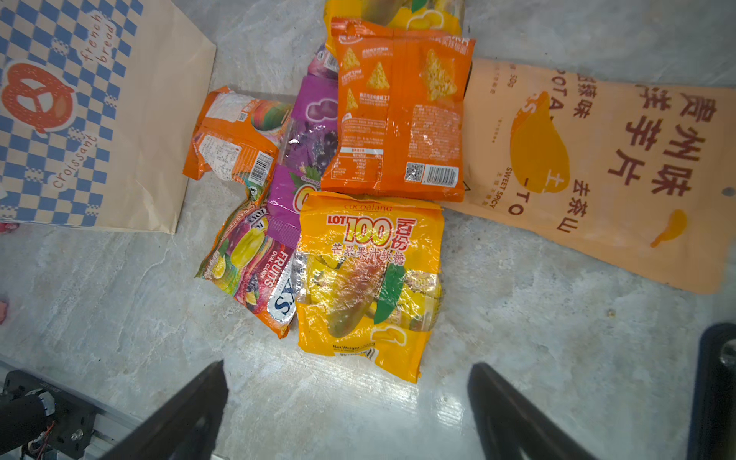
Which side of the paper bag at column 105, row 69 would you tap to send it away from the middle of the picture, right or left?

right

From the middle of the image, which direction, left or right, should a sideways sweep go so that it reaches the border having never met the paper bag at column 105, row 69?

right

